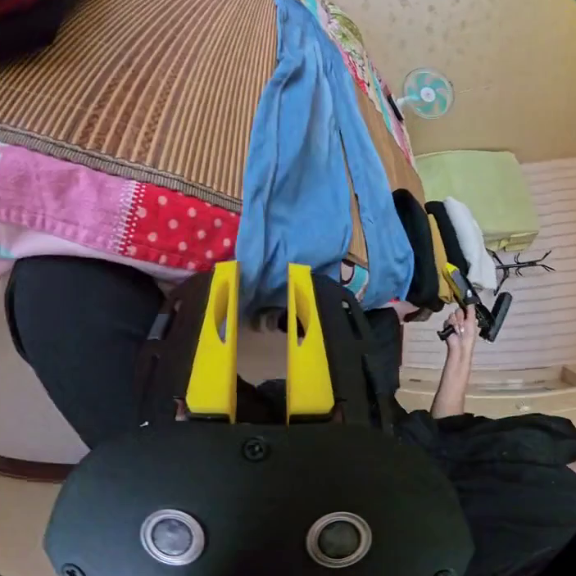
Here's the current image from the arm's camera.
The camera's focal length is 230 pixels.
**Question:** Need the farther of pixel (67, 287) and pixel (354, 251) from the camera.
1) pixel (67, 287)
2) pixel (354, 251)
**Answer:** 2

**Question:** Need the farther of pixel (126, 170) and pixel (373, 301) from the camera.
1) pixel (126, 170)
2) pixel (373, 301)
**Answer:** 2

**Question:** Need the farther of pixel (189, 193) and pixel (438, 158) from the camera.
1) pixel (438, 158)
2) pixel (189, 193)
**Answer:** 1

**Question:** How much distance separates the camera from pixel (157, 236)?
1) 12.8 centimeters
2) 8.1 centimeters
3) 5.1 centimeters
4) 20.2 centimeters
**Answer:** 4

